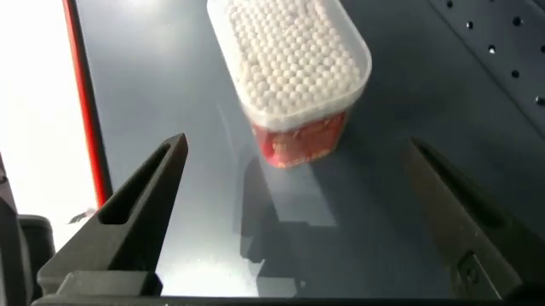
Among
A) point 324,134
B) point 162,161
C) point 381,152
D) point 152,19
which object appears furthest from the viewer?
point 152,19

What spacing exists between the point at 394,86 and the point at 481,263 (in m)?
0.160

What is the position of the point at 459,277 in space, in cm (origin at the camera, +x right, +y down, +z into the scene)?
(5.6, 3.7, 8.4)

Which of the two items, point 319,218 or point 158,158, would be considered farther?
point 319,218

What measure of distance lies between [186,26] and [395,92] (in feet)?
0.594

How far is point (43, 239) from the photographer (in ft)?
1.407

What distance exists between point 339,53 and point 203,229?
0.133m

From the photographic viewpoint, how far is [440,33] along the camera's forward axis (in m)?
0.225

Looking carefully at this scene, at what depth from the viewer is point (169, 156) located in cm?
10.6

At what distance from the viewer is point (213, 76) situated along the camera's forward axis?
0.223 meters

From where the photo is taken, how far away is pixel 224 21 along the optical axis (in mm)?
146

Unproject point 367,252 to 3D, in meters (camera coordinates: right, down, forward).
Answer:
(0.058, 0.060, 0.172)

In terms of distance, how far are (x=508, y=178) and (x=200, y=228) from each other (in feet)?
0.661

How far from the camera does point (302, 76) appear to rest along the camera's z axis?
0.411 feet

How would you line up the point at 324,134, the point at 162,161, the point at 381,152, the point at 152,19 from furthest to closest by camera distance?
1. the point at 152,19
2. the point at 381,152
3. the point at 324,134
4. the point at 162,161

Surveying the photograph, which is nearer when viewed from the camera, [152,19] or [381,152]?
[381,152]

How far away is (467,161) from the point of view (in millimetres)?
187

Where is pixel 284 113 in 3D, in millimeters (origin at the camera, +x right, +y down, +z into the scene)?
(5, -18, 122)

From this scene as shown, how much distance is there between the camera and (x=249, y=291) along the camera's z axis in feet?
0.554

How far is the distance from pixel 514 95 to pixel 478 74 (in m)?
0.027

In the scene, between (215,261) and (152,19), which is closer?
(215,261)

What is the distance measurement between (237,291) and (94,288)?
12.1 centimetres

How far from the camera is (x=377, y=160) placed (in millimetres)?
191
